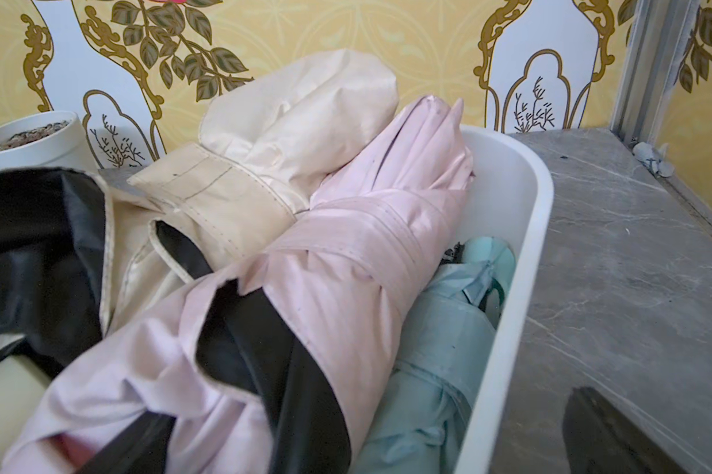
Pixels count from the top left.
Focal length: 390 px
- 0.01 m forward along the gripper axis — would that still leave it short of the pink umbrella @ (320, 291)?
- Yes
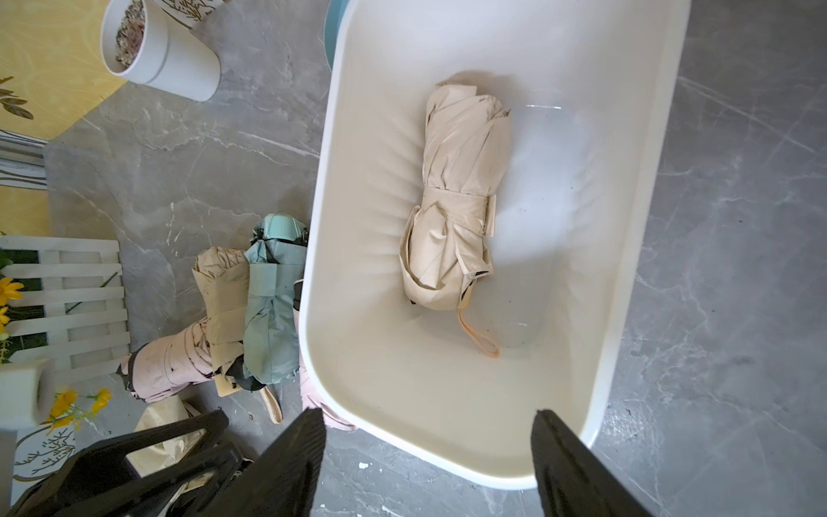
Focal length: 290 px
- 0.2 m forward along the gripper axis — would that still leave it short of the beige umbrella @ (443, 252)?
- No
